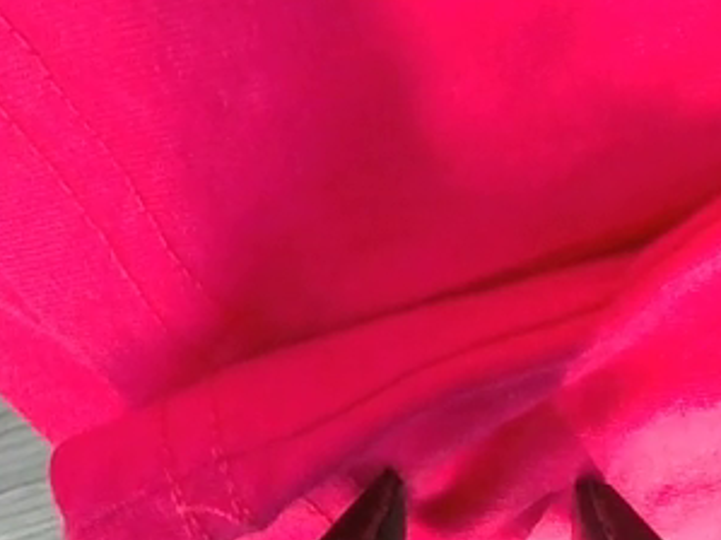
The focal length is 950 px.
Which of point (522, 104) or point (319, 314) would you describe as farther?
point (319, 314)

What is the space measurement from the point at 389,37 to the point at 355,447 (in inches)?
2.15

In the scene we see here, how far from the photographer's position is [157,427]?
0.417 feet

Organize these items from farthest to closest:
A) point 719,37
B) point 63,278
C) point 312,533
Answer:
point 312,533 > point 63,278 > point 719,37

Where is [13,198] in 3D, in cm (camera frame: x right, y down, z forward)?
(-3.8, -0.7, 11.3)

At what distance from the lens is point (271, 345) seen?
0.13 metres

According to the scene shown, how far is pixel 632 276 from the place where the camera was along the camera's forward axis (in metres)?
0.11

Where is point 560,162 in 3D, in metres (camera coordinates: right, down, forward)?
(0.023, -0.012, 0.109)

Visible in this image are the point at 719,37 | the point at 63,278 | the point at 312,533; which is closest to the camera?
the point at 719,37

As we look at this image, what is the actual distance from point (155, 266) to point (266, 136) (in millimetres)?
24

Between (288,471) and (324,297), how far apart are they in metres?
0.02

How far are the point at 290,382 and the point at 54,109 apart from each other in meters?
0.04

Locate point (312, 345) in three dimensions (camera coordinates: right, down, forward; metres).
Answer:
(-0.006, 0.010, 0.126)

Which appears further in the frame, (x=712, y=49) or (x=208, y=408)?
(x=208, y=408)

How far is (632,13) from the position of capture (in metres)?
0.10

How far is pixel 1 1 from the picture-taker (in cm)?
9.9

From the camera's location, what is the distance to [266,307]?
12.4 centimetres

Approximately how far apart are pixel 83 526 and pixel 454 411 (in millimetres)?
50

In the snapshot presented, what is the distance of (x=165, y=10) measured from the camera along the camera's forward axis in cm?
9.9

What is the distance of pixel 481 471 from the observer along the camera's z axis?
14.2cm

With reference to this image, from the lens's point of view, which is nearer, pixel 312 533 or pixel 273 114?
pixel 273 114

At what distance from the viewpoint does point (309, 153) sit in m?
0.11

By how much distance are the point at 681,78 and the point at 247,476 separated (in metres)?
0.07
